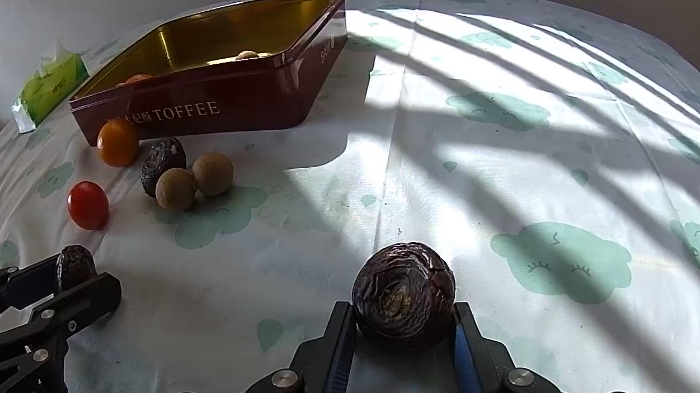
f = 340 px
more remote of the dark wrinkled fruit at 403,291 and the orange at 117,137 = The orange
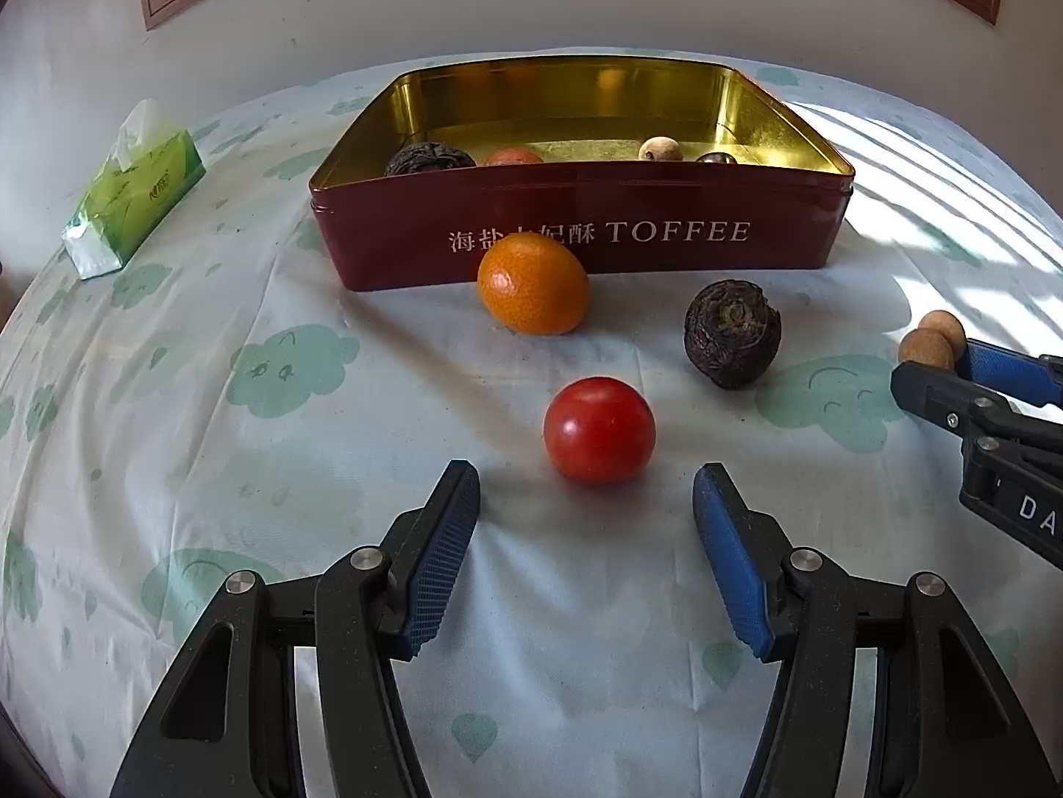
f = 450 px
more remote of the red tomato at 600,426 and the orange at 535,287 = The orange
